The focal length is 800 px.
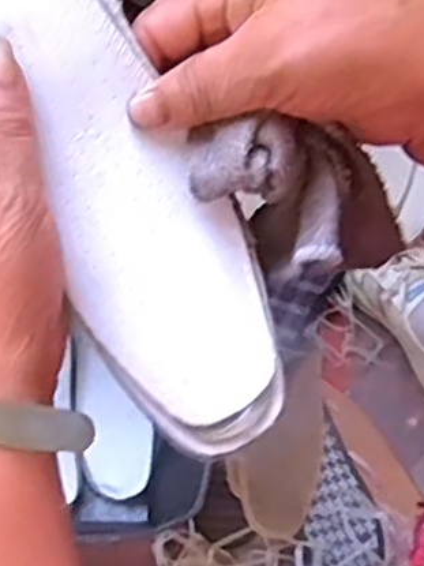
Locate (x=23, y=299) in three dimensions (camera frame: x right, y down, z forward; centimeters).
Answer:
(-6.2, 0.5, 26.0)

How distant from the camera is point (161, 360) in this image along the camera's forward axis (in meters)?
0.295

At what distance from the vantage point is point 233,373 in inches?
11.87

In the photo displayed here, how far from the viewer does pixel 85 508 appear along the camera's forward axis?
2.414 feet

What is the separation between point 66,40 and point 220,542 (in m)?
0.568

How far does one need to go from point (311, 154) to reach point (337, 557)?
55.1 cm

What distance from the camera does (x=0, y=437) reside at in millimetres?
255

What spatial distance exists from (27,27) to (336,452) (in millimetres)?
600

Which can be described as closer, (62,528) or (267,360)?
(62,528)

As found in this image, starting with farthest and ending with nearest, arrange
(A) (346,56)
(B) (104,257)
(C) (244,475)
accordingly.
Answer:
(C) (244,475)
(B) (104,257)
(A) (346,56)

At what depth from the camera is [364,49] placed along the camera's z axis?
0.842 ft

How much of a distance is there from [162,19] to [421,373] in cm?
59.7

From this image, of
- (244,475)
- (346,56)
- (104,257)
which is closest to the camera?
(346,56)

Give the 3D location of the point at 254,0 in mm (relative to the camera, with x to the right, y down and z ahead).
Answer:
(15, -96, 270)

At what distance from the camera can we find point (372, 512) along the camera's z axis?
2.547ft

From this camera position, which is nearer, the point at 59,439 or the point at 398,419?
the point at 59,439

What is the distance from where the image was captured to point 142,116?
28.6 centimetres

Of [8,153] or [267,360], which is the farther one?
[267,360]

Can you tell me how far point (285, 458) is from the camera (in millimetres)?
778

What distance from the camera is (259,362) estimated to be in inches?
12.01

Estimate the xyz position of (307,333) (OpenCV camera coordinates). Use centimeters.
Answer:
(9.2, 4.8, 80.2)

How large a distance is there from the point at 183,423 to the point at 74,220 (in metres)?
0.084

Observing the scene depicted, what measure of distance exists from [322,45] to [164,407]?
13.8 centimetres
